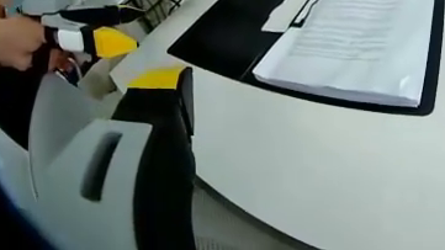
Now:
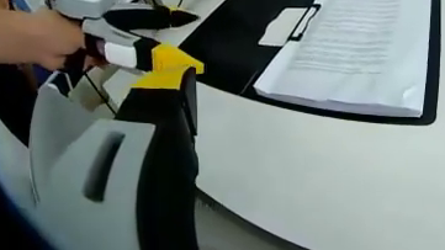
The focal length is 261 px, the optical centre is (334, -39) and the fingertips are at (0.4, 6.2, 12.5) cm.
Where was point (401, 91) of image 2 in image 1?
[398, 79]
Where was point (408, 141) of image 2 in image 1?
[407, 130]
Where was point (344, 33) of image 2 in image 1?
[346, 20]
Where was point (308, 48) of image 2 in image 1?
[309, 34]
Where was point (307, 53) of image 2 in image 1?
[308, 39]
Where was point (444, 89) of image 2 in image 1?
[442, 79]
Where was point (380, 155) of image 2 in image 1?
[375, 145]
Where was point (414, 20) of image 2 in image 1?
[417, 7]
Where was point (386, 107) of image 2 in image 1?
[383, 96]
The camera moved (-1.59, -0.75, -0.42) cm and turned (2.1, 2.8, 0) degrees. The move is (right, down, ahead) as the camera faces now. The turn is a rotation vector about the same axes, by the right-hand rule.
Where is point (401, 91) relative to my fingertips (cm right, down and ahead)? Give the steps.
Match in image 1: (398, 79)
Lens distortion: too large to triangulate
Depth by eye ≈ 25.3 cm
Right of the camera ≈ 7.3 cm
Down from the camera ≈ 14.2 cm
Offset = (right, down, depth) − fingertips = (7.3, 14.2, 25.3) − (0.4, 6.2, 12.5) = (6.9, 8.0, 12.8) cm
Between the fingers? no
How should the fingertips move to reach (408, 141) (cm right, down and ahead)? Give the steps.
Match in image 1: (407, 130)
Lens distortion: too large to triangulate
Depth by eye ≈ 20.6 cm
Right of the camera ≈ 7.3 cm
Down from the camera ≈ 17.8 cm
Offset = (right, down, depth) − fingertips = (7.3, 17.8, 20.6) − (0.4, 6.2, 12.5) = (6.9, 11.6, 8.1) cm
Between the fingers? no
